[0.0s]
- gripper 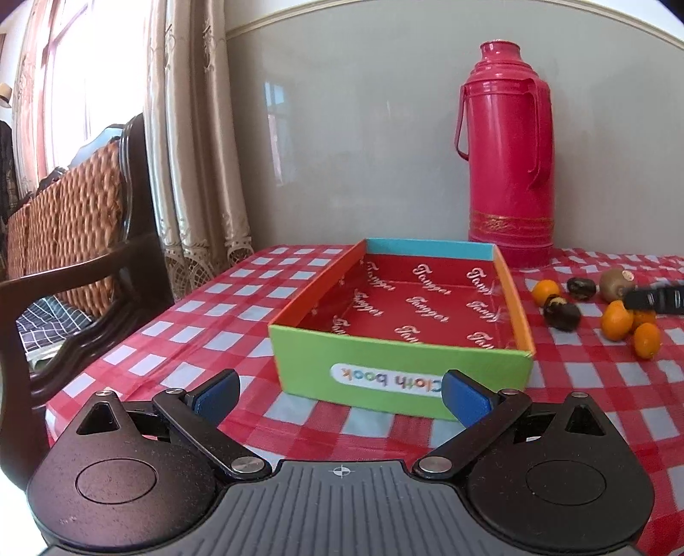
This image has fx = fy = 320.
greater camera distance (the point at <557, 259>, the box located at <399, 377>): the point at <557, 259>
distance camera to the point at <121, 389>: 23 centimeters
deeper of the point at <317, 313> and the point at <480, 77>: the point at <480, 77>
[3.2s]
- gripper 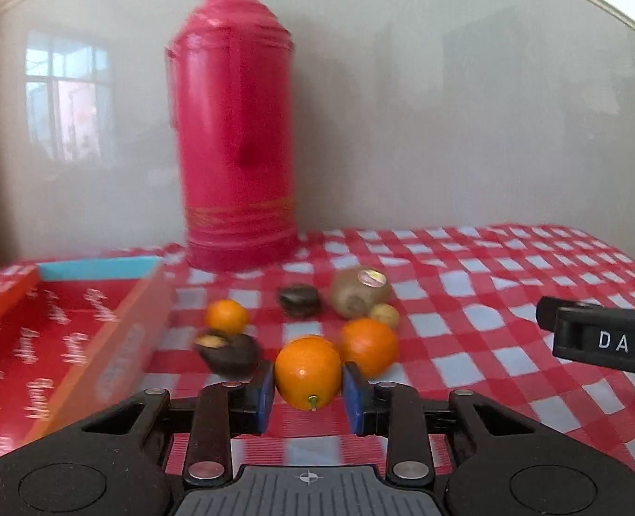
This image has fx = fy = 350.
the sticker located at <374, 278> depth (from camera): 29 centimeters
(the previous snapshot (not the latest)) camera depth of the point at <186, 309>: 39 centimeters
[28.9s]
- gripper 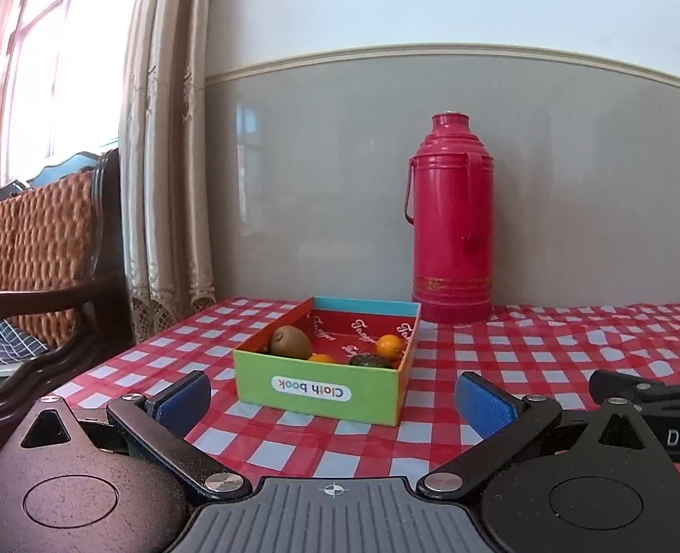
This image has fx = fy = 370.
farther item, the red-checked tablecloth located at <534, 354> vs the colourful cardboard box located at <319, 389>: the red-checked tablecloth
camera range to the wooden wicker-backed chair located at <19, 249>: 86 centimeters
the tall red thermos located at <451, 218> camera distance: 58 centimeters
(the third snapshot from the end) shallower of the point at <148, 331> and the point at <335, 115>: the point at <148, 331>
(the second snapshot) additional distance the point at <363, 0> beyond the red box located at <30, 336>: 17 centimeters
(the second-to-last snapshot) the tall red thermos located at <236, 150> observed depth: 34 centimeters
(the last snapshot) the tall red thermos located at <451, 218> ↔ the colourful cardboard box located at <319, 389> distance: 37 centimeters
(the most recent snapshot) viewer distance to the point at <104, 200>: 77 centimeters
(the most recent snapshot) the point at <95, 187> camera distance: 77 centimeters
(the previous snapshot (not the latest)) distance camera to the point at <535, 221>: 58 centimeters
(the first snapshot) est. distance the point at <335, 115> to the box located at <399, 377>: 56 centimeters
